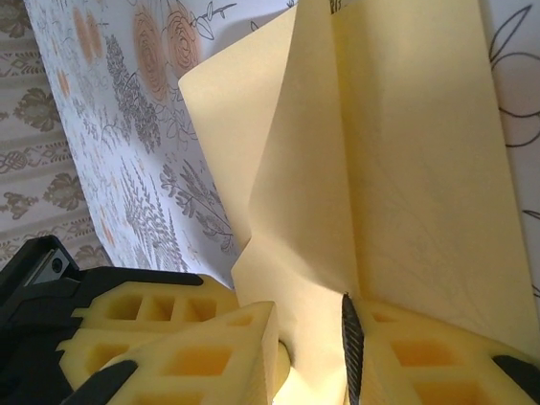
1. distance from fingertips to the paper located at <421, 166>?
approx 4.8 centimeters
